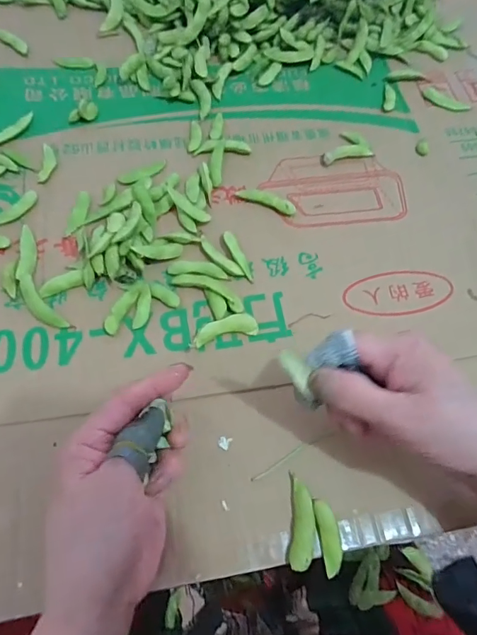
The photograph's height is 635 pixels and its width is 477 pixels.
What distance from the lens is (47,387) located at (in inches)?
12.61

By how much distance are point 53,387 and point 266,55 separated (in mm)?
415

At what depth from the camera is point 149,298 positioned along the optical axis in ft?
1.14

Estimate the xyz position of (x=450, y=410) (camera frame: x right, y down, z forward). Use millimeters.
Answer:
(111, 49, 228)

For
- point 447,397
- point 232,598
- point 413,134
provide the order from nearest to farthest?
point 447,397
point 413,134
point 232,598

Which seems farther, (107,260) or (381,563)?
(381,563)

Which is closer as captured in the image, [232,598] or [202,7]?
[202,7]

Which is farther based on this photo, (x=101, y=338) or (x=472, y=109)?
(x=472, y=109)

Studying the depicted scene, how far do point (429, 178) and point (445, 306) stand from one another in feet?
0.46

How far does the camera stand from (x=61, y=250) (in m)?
0.37

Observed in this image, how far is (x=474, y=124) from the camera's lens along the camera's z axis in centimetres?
46.0

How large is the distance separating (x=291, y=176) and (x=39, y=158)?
0.24 meters

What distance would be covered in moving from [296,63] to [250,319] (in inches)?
12.77

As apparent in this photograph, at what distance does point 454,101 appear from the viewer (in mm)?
470

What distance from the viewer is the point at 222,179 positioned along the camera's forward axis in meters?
0.41

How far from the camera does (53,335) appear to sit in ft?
1.10

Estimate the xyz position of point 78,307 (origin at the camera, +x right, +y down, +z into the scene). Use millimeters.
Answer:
(-127, -8, 348)

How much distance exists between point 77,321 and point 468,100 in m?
0.47

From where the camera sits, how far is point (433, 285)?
37.6 centimetres

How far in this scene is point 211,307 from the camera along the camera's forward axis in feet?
1.15

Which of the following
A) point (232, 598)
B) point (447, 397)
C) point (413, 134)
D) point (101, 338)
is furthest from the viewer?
point (232, 598)

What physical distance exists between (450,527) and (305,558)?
10.0 cm

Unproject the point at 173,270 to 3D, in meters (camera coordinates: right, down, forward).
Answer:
(-0.054, -0.039, 0.363)
